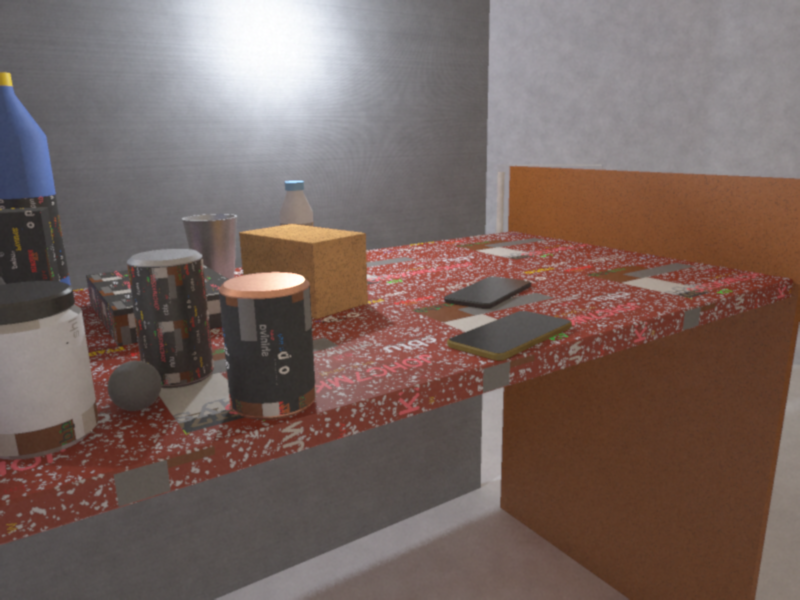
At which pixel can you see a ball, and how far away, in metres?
(134,385), 0.506 metres

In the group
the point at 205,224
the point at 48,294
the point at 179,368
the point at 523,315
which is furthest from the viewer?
the point at 205,224

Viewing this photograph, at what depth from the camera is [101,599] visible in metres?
1.201

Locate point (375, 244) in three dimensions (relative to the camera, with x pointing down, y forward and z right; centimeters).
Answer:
(-12.5, 137.8, -5.5)

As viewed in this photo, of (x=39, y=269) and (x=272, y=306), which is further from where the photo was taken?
(x=39, y=269)

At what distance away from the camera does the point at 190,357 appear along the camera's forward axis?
0.569 meters

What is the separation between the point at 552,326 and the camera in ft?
2.319

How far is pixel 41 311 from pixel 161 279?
0.119m

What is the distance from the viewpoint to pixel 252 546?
1366 millimetres

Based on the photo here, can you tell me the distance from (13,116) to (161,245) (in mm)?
374

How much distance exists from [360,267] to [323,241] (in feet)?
0.257

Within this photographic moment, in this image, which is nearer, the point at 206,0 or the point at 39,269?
the point at 39,269

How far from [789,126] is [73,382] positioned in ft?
9.005

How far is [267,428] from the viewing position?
0.492 m

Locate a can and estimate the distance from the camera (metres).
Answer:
(172,315), 0.552 metres

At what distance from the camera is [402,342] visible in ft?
2.255

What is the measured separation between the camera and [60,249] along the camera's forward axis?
84.5cm

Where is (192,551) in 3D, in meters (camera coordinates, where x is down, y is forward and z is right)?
(0.530, 1.288, -0.437)

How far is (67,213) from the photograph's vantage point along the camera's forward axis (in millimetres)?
1029
